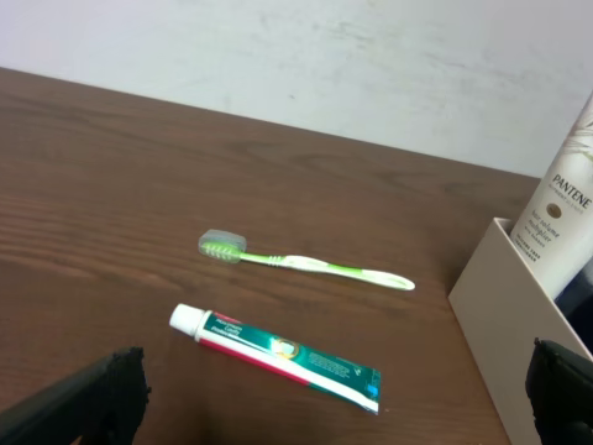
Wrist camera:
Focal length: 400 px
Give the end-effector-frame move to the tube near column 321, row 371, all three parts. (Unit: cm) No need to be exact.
left by 0, down by 13 and forward by 12
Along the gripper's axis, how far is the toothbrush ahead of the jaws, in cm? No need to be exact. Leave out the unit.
22
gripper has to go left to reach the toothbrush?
yes
